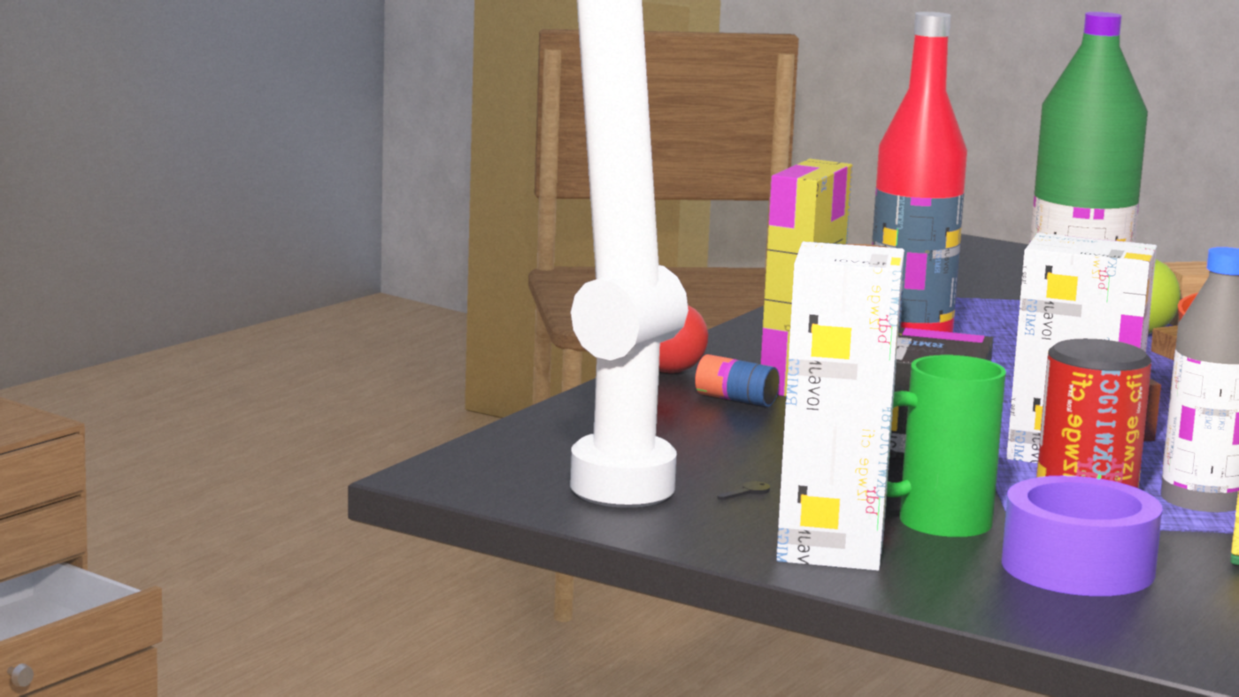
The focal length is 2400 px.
Between the box at (839, 404) and the spot at (888, 197), the more distant from the lens is the spot at (888, 197).
The battery at (737, 380) sits one hundred ninety-five centimetres from the camera.
Seen from the camera, the spot at (871, 471) lies at a depth of one hundred fifty-eight centimetres.
From the viewpoint of this photo, the bottle at (924, 183) is two hundred three centimetres away.
The mug at (950, 445) sits one hundred sixty-five centimetres from the camera.
The vector from the battery at (737, 380) to the bottle at (924, 183) has a length of twenty-five centimetres.
Along the camera's viewing axis, the spot at (1163, 251) is four hundred thirty-seven centimetres out.
